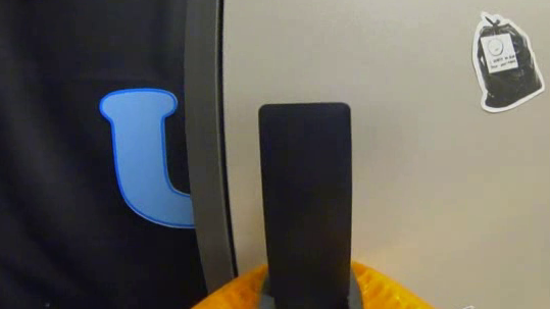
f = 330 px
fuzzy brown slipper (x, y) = Not in frame
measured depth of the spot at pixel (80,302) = 68.4 centimetres
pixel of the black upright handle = (304,201)
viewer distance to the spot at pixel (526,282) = 14.8 centimetres
